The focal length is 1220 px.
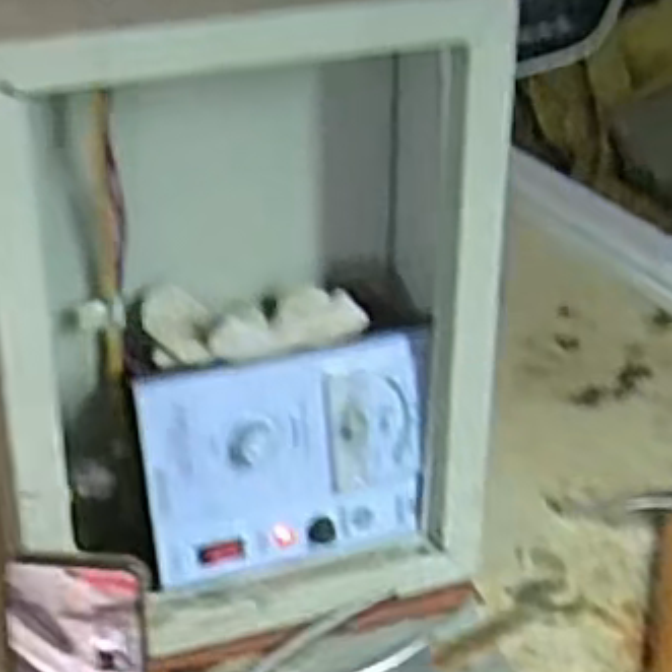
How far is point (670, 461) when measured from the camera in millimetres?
987

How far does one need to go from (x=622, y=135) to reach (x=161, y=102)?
6.324 feet

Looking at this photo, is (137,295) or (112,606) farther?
(137,295)

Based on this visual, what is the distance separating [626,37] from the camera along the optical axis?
100.92 inches

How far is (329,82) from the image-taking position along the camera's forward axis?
82.3 centimetres

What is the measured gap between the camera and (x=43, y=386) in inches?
26.01

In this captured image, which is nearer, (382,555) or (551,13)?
(551,13)

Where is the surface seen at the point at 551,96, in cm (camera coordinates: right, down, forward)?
(48.2, -54.1, 276.6)

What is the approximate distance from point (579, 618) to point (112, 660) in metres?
0.326

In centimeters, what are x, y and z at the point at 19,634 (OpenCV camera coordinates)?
(-16.5, 15.5, 63.3)

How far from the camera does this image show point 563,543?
34.79 inches

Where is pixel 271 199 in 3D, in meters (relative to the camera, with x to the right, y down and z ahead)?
(-0.046, -0.095, 0.847)

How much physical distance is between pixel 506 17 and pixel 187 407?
297mm

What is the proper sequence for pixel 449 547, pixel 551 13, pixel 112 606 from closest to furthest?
1. pixel 112 606
2. pixel 551 13
3. pixel 449 547

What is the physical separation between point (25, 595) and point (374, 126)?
0.400 meters

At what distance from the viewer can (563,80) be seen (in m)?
2.704

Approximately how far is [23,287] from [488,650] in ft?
1.231

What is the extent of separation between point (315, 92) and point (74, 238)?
0.192 m

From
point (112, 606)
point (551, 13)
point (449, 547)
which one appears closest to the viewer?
point (112, 606)

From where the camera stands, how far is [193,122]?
81.4cm

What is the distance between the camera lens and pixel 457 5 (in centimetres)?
65.4

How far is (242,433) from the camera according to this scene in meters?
0.766

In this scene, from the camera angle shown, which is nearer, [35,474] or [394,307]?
[35,474]
